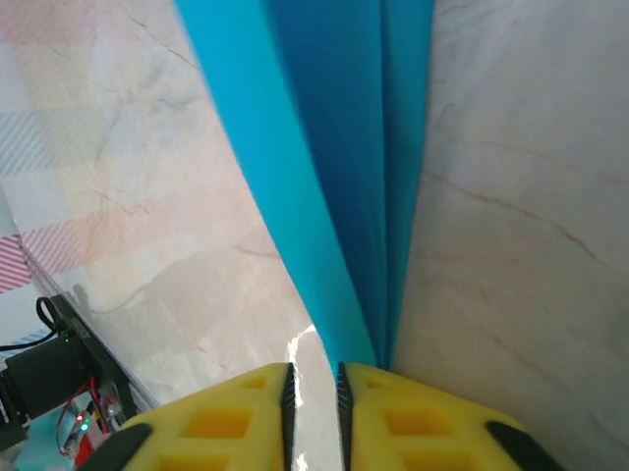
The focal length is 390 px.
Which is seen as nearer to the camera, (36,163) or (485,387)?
(485,387)

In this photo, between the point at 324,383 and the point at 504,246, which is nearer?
the point at 504,246

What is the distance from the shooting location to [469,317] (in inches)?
2.85

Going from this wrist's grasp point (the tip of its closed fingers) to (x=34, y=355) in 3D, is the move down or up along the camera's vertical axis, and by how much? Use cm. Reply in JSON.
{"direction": "down", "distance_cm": 7.5}

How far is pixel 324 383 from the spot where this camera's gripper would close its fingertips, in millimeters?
23

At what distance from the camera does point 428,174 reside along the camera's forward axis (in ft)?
0.227

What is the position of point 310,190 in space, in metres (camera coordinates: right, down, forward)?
(0.000, -0.010, 0.083)

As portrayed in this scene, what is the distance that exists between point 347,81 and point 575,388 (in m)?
0.065

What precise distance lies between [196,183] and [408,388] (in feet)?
0.308

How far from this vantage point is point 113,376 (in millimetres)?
324

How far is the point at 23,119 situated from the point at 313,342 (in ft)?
1.025

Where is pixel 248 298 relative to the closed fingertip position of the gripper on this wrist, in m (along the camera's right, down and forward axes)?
(-0.022, -0.014, 0.038)

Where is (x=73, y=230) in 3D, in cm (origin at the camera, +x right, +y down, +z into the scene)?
(-17.8, -0.5, 28.9)

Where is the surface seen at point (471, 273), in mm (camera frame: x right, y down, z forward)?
(29, 7, 69)

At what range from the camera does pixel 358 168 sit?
76 mm

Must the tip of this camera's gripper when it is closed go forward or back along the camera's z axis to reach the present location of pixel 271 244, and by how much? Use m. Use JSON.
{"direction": "forward", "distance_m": 0.018}

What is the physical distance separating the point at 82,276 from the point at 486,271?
0.337m

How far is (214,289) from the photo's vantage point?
0.147m

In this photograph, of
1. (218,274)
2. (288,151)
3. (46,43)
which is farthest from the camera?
(46,43)

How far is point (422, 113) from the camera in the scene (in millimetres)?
66

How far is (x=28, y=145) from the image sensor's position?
308 millimetres

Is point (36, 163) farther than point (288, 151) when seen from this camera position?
Yes

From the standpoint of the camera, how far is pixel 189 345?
18.7 centimetres

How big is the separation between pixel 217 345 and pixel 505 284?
0.415 feet

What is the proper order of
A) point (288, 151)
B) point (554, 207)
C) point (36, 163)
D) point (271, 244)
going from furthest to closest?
point (36, 163) > point (271, 244) > point (288, 151) > point (554, 207)

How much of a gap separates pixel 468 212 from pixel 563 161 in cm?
1.6

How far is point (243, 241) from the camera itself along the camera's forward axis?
0.121 m
